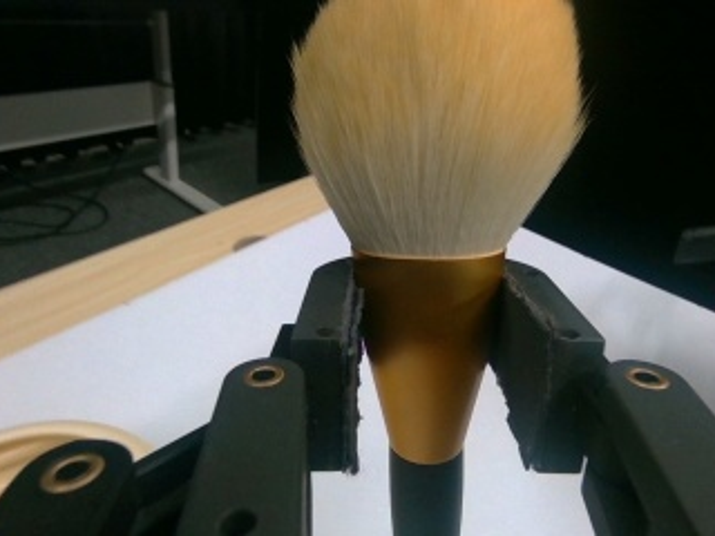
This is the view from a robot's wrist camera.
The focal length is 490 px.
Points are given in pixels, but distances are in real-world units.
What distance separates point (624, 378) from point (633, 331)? 0.439 metres.
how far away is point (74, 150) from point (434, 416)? 2.292 metres.
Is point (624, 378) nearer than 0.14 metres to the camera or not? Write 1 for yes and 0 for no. 1
